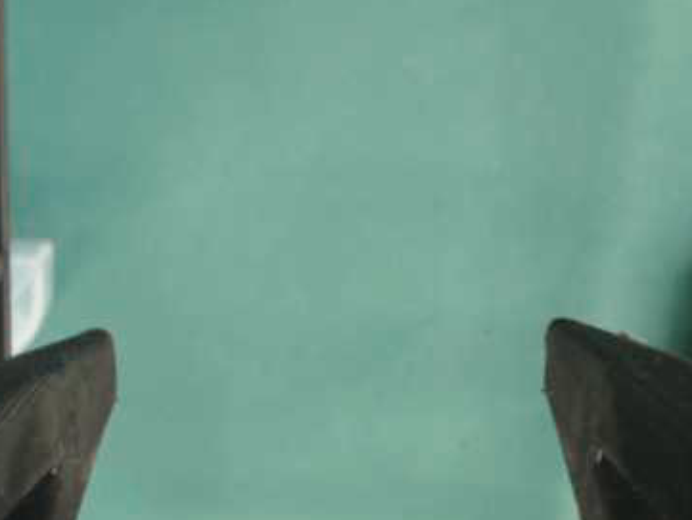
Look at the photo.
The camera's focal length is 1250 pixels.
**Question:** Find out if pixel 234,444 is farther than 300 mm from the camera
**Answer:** Yes

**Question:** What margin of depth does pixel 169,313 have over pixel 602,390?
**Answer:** Approximately 252 mm

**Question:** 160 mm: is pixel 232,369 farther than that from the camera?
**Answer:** Yes

